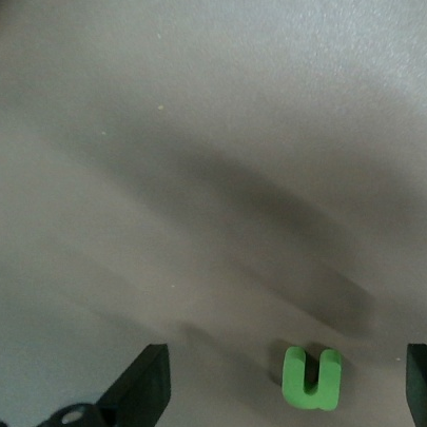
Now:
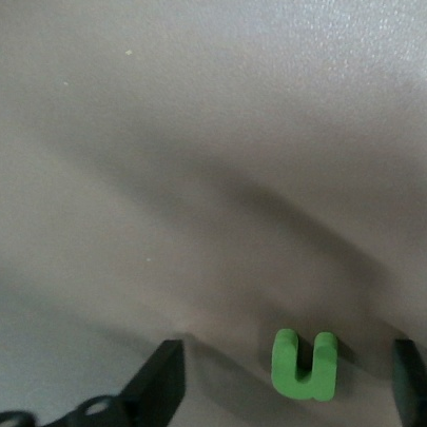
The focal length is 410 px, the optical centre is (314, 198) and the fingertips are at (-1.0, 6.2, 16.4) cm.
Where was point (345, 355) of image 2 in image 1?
[346, 368]
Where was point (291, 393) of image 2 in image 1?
[299, 403]
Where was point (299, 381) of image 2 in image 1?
[307, 392]
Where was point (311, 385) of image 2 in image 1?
[317, 396]
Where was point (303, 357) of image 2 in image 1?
[310, 372]
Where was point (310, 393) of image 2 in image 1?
[316, 404]
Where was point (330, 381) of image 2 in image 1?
[334, 393]
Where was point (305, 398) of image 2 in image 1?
[311, 407]
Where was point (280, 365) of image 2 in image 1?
[290, 378]
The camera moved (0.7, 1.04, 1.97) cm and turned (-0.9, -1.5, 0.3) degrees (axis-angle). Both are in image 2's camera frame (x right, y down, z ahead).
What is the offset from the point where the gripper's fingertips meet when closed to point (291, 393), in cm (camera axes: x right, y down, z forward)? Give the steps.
In image 1: (299, 403)
Lens distortion: small
Without the rotation = (299, 403) rotated by (0.9, 1.5, -0.3) degrees = (311, 395)
Parallax in x = 311 − 291 = 20 px
Pixels from centre = 311 − 314 = -3 px
Depth = (focal length × move right − pixels from centre × move ahead) / parallax = (410 × 0.7 − (-3) × 1.97) / 20 = (287 − (-5.91)) / 20 = 292.91 / 20 = 14.6 cm
Right of the camera = (x − centre x) × depth / focal length = (291 − 314) × 14.6 / 410 = -0.8 cm
Down from the camera = (y − centre y) × depth / focal length = (393 − 198) × 14.6 / 410 = 6.9 cm
Offset = (right, down, depth) − fingertips = (-0.8, 6.9, 14.6) − (-1.0, 6.2, 16.4) = (0.2, 0.7, -1.8) cm
Between the fingers? yes
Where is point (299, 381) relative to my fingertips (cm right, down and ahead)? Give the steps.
In image 1: (307, 392)
Lens distortion: small
Without the rotation = (307, 392) rotated by (0.9, 1.5, -0.3) degrees = (319, 384)
Parallax in x = 319 − 299 = 20 px
Pixels from centre = 319 − 314 = 5 px
Depth = (focal length × move right − pixels from centre × move ahead) / parallax = (410 × 0.7 − 5 × 1.97) / 20 = (287 − 9.85) / 20 = 277.15 / 20 = 13.9 cm
Right of the camera = (x − centre x) × depth / focal length = (299 − 314) × 13.9 / 410 = -0.5 cm
Down from the camera = (y − centre y) × depth / focal length = (381 − 198) × 13.9 / 410 = 6.2 cm
Offset = (right, down, depth) − fingertips = (-0.5, 6.2, 13.9) − (-1.0, 6.2, 16.4) = (0.5, 0.0, -2.5) cm
Between the fingers? maybe
